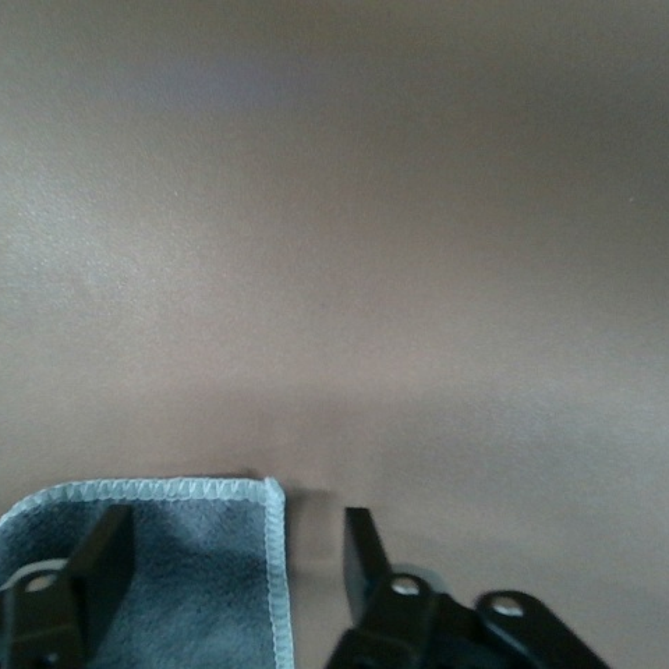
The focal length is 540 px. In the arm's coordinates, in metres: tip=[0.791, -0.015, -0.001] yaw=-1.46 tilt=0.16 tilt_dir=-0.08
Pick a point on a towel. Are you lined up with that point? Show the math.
Towel: at (205, 605)
Spot straight below the gripper: (242, 533)
Error right in the picture ≈ -0.010 m
Error up in the picture ≈ -0.018 m
Picture right, in the arm's axes = (cos(yaw), sin(yaw)) = (cos(-1.46), sin(-1.46)) = (0.111, -0.994)
Picture up, in the arm's axes = (-sin(yaw), cos(yaw)) = (0.994, 0.111)
Move = error right × picture right + error up × picture up = -0.010 × (0.111, -0.994) + (-0.018) × (0.994, 0.111) = (-0.019, 0.008) m
Goal = tip + move = (0.791, -0.015) + (-0.019, 0.008) = (0.772, -0.007) m
Distance to move = √((-0.019)² + 0.008²) = 0.021 m
Lined up (within 0.02 m)? 0.021 ≥ 0.02, so no
